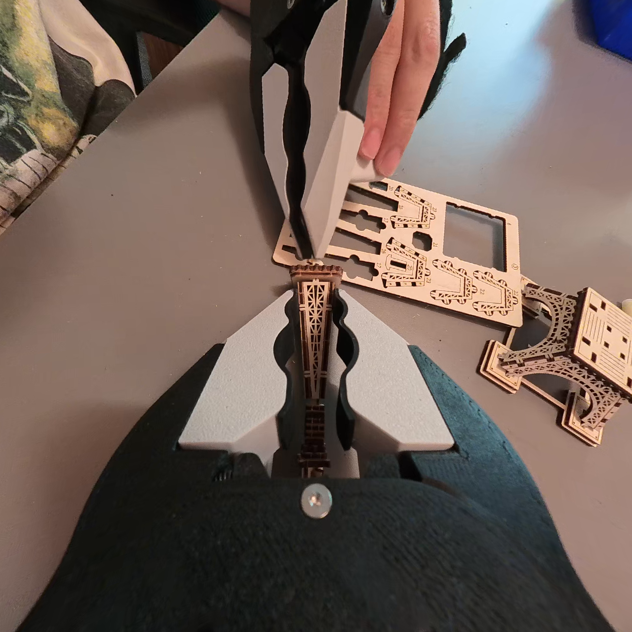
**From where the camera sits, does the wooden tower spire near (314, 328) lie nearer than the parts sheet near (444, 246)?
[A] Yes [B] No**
A

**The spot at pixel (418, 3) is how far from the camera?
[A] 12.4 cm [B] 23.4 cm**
A

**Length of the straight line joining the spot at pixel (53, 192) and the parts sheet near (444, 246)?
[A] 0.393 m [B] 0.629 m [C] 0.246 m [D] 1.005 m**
C

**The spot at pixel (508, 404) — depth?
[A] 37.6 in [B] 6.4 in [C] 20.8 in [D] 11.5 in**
B

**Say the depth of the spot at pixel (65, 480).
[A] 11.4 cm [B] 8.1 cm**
A

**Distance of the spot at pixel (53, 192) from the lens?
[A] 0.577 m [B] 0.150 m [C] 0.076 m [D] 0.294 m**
B

